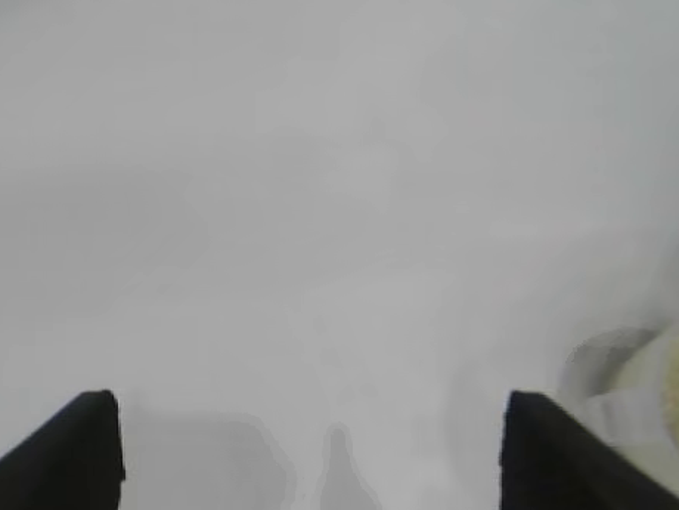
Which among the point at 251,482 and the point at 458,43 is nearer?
the point at 251,482

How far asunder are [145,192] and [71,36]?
0.093 metres

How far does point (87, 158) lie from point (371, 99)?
0.135 metres

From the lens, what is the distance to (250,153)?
35.4 cm

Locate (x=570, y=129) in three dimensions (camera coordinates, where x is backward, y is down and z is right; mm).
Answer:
(-364, -59, 108)

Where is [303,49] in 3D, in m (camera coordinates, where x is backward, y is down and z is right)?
(-0.374, -0.100, -0.018)

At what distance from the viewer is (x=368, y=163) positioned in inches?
13.96

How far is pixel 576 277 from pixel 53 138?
246 millimetres

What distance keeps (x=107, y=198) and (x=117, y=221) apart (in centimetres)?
1.2

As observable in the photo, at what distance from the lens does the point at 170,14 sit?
14.88 inches

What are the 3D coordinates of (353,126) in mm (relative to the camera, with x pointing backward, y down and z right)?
(-361, -60, 6)

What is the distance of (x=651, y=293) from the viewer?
0.337 meters

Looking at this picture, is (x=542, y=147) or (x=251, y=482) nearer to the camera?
(x=251, y=482)

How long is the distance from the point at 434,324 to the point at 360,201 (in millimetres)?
65

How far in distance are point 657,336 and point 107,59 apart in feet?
0.924

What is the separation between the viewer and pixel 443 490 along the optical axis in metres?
0.306

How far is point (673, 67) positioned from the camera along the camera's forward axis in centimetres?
37.6

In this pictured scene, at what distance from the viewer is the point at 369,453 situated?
0.310m

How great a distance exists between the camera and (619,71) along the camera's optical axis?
37.5 cm

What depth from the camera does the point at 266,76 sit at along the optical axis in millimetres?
368
